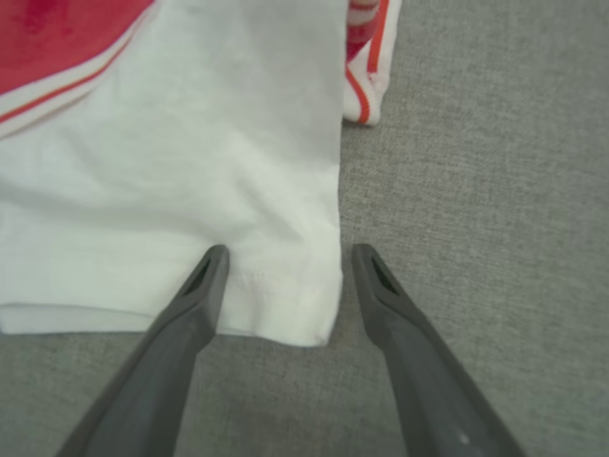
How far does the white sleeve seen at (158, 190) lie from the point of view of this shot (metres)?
Roughly 0.091 metres from the viewpoint.
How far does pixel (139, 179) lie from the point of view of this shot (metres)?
Roughly 0.089 metres from the viewpoint.
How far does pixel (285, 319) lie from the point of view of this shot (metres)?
Roughly 0.093 metres from the viewpoint.
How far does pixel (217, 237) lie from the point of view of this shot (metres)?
Roughly 0.098 metres from the viewpoint.
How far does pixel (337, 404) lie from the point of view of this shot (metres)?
Roughly 0.093 metres from the viewpoint.
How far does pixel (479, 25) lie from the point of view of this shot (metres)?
Roughly 0.117 metres from the viewpoint.
